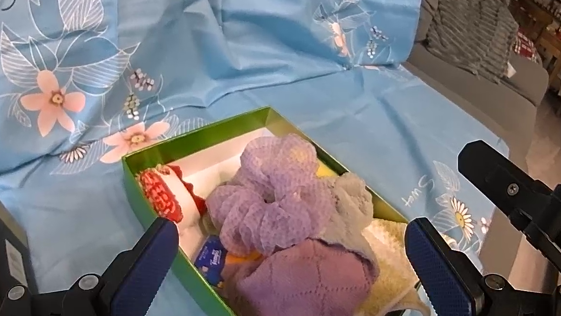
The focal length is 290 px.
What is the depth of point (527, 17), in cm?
203.3
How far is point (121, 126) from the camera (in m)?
0.370
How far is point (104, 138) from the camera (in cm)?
35.2
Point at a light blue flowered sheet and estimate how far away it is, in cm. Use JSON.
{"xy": [81, 28], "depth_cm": 26.0}
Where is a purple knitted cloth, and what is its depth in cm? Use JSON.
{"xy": [275, 203], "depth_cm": 23.7}
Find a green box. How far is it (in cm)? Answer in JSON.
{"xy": [166, 152], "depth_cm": 28.4}
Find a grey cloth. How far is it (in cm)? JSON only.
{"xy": [472, 30], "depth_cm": 99.3}
